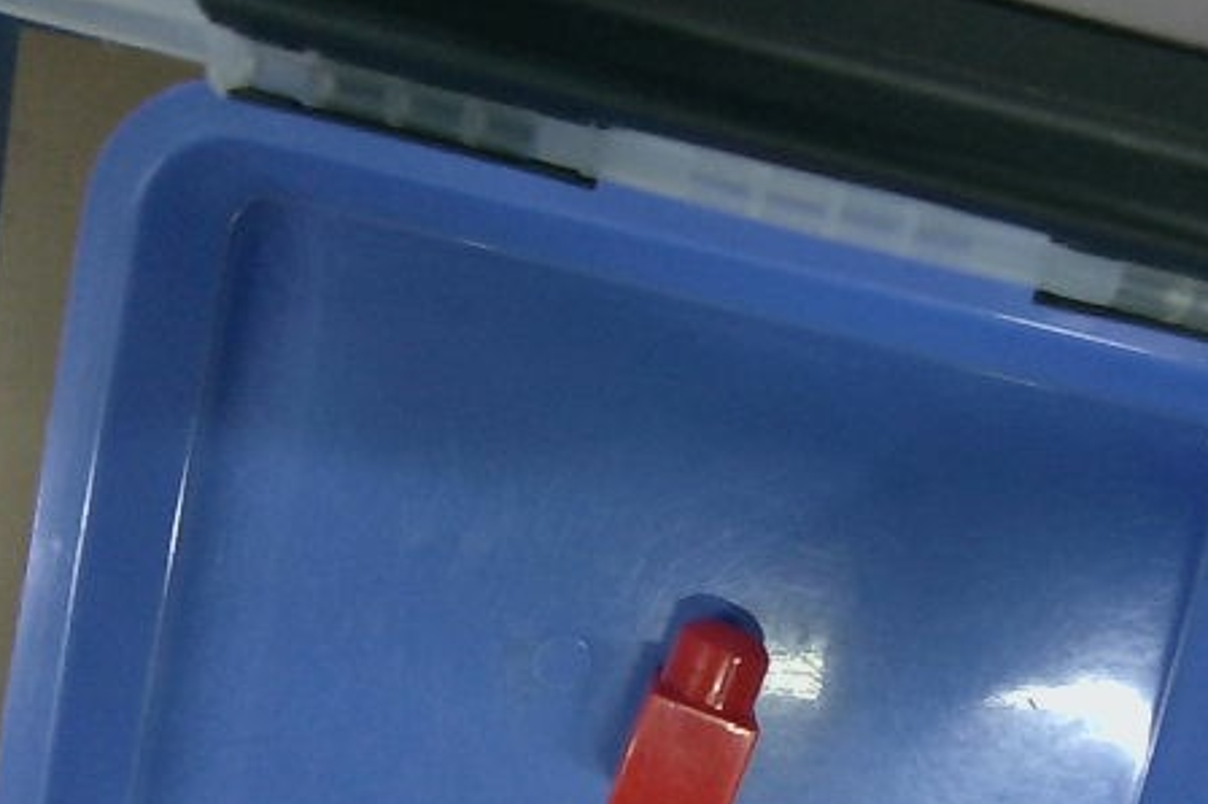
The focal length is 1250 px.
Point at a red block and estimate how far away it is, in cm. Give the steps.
Position in the image: (694, 740)
Opposite edges: (642, 711), (751, 751)
Apparent span = √((751 − 642)² + (751 − 711)²) = 116 px
Real span ≈ 3.1 cm
Depth = focal length × real span ÷ apparent span = 1250 × 3.1 ÷ 116 = 33.4 cm
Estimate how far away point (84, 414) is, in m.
0.32
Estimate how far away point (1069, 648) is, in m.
0.36
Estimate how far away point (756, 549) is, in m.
0.36
